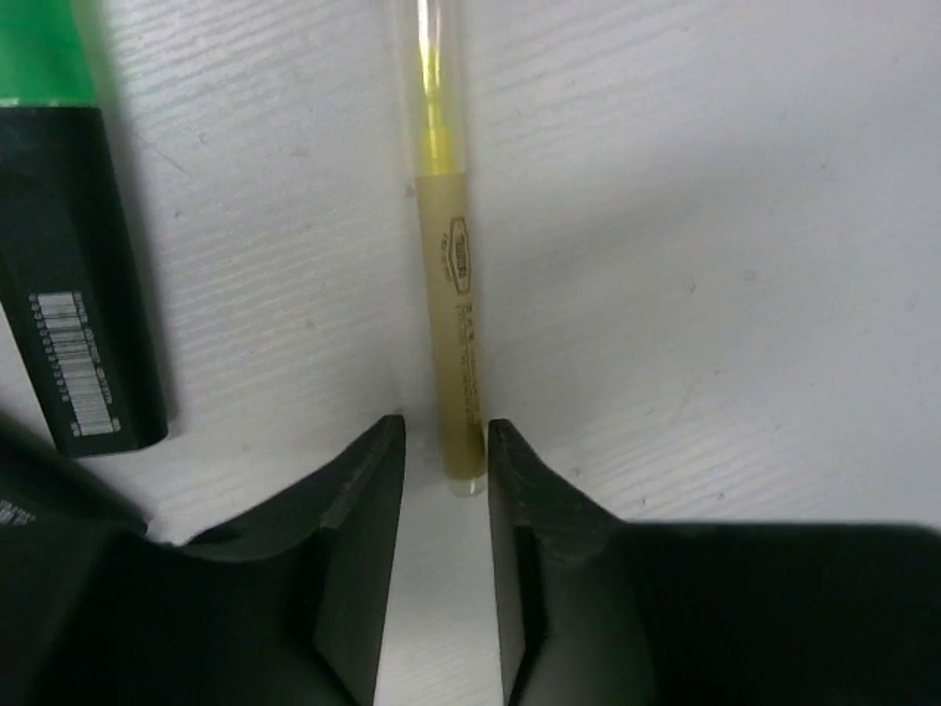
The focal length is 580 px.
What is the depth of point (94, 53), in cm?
11.3
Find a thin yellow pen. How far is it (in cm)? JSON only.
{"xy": [430, 50], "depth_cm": 12.3}
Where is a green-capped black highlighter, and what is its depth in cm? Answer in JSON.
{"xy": [69, 287], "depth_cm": 11.3}
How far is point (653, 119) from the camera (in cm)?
13.6
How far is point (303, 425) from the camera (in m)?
0.145
